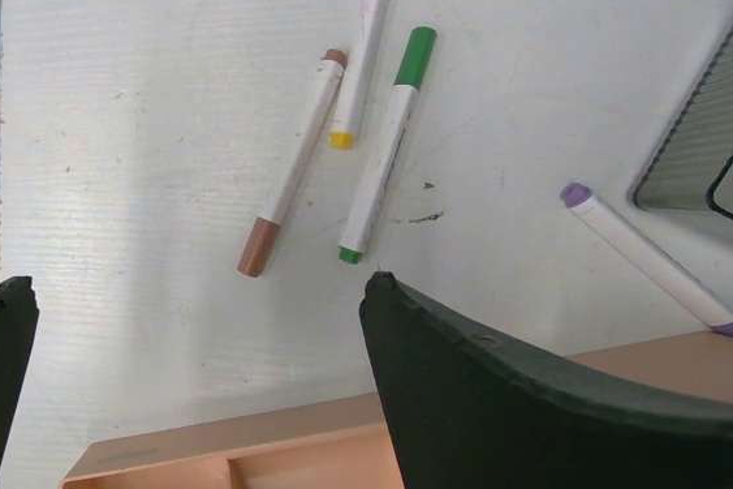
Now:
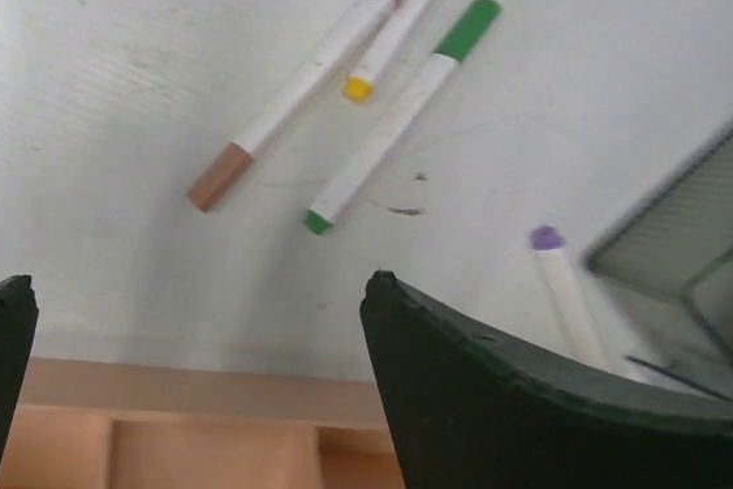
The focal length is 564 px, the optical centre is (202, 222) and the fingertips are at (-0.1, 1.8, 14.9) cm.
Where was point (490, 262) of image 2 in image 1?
[529, 234]
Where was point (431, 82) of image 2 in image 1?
[398, 110]
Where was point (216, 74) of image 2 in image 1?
[229, 171]
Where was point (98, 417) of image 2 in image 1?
[217, 460]
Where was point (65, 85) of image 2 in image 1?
[125, 220]
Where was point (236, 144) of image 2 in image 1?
[260, 217]
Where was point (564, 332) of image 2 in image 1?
[645, 273]
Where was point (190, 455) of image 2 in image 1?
[312, 478]
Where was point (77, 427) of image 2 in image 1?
[202, 471]
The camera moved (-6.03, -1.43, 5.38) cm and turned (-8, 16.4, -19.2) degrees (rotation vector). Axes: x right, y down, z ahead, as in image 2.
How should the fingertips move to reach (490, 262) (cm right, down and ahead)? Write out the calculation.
In image 1: (529, 234)
Lens distortion: small
Without the rotation = (529, 234) rotated by (8, -16.4, 19.2) degrees = (334, 229)
Parallax in x = 334 - 490 = -156 px
Pixels from centre = 334 - 202 = 132 px
Depth = (focal length * move right - pixels from centre * move ahead) / parallax = (564 * (-6.03) - 132 * 5.38) / (-156) = (-3400.92 - 710.16) / (-156) = -4111.08 / (-156) = 26.4 cm
Right of the camera = (x - centre x) * depth / focal length = (490 - 202) * 26.4 / 564 = 13.5 cm
Down from the camera = (y - centre y) * depth / focal length = (262 - 222) * 26.4 / 564 = 1.9 cm
From the fingertips = (right, down, depth) - fingertips = (13.5, 1.9, 26.4) - (-0.1, 1.8, 14.9) = (13.6, 0.1, 11.5) cm
If I closed now, would that point be between the fingertips? no
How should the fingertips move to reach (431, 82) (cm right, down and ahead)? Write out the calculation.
In image 1: (398, 110)
Lens distortion: small
Without the rotation = (398, 110) rotated by (8, -16.4, 19.2) degrees = (272, 79)
Parallax in x = 272 - 431 = -159 px
Pixels from centre = 272 - 202 = 70 px
Depth = (focal length * move right - pixels from centre * move ahead) / parallax = (564 * (-6.03) - 70 * 5.38) / (-159) = (-3400.92 - 376.6) / (-159) = -3777.52 / (-159) = 23.8 cm
Right of the camera = (x - centre x) * depth / focal length = (431 - 202) * 23.8 / 564 = 9.7 cm
Down from the camera = (y - centre y) * depth / focal length = (82 - 222) * 23.8 / 564 = -5.9 cm
From the fingertips = (right, down, depth) - fingertips = (9.7, -5.9, 23.8) - (-0.1, 1.8, 14.9) = (9.8, -7.7, 8.9) cm
If I closed now, would that point be between the fingertips? no
